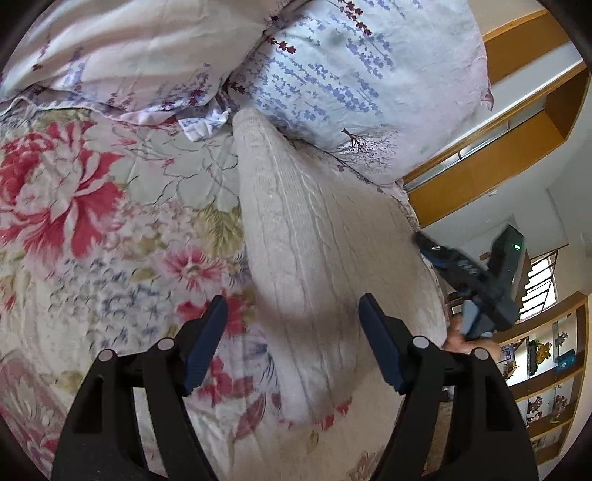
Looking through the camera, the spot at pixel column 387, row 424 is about 17.7 cm away.
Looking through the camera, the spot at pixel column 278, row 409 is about 12.1 cm away.
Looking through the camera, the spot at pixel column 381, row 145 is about 31.1 cm away.
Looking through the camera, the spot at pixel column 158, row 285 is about 11.0 cm away.
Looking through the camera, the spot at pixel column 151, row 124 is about 14.5 cm away.
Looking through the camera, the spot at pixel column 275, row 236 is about 13.5 cm away.
